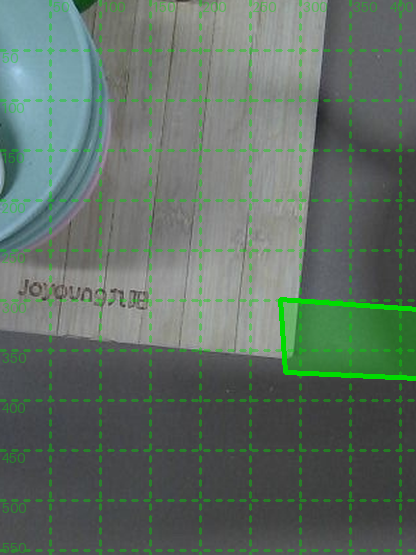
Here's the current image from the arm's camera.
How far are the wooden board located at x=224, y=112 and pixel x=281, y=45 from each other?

2.0 in

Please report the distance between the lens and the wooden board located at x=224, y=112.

13.2 in

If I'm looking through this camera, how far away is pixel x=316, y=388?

14.2 in

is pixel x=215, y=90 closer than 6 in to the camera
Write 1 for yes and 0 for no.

0

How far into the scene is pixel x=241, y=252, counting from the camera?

13.3 in

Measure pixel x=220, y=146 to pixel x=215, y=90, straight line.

1.3 in

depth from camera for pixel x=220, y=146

13.3 in

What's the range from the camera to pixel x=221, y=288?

13.3 in

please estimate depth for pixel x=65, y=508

13.7 in

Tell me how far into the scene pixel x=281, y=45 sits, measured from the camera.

13.4 in

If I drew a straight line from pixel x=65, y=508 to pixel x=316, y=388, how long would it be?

6.2 in

